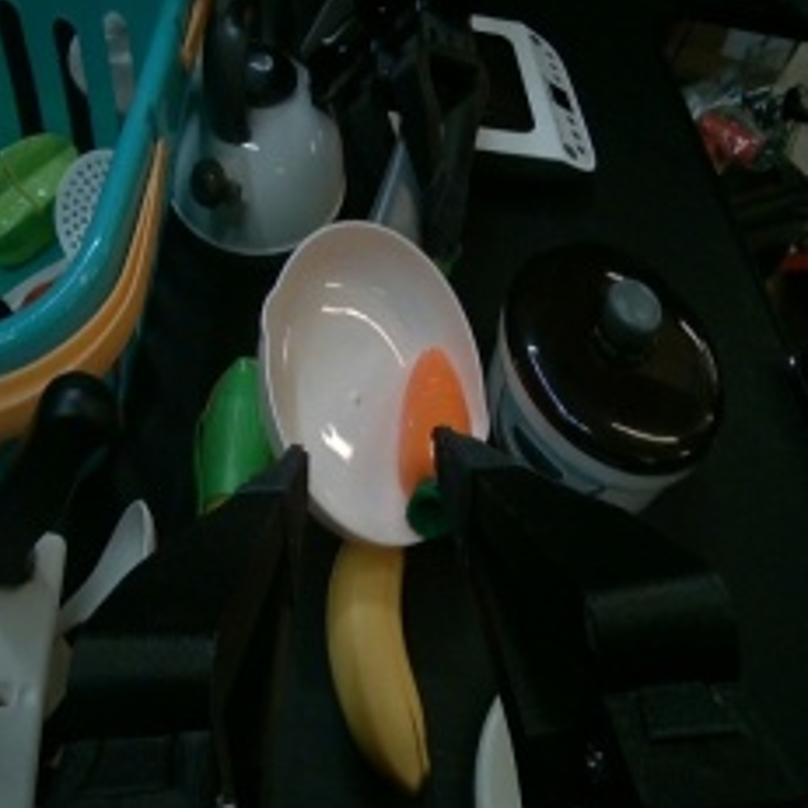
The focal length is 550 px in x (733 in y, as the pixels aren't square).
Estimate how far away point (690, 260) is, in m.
0.42
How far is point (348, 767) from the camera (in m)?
0.24
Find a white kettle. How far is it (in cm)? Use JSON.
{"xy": [264, 176], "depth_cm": 33.1}
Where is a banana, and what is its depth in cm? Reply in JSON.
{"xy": [376, 659], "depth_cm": 22.9}
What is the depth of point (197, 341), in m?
0.32
